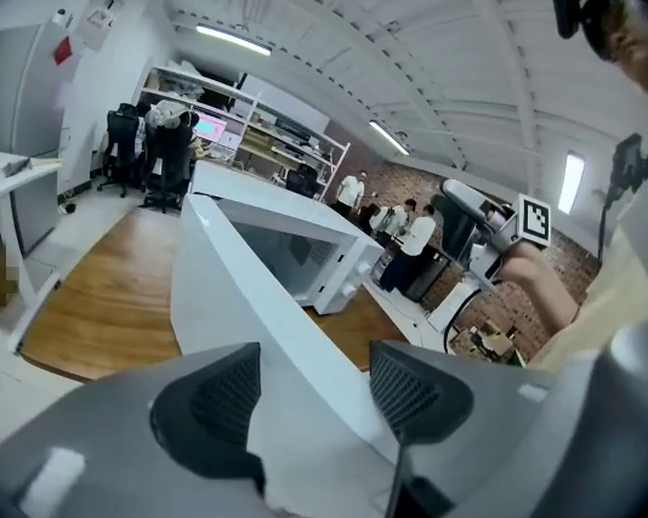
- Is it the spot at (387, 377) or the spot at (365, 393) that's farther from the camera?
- Probably the spot at (365, 393).
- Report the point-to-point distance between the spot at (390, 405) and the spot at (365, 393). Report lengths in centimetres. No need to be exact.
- approx 3 centimetres
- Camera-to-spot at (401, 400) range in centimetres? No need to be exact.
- 7 centimetres or so.
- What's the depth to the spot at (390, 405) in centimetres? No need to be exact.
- Somewhere near 7 centimetres.
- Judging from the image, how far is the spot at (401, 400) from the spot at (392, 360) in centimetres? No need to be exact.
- About 2 centimetres apart.
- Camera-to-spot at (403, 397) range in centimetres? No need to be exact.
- Roughly 7 centimetres from the viewpoint.
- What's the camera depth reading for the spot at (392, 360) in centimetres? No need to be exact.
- The spot at (392, 360) sits about 8 centimetres away.
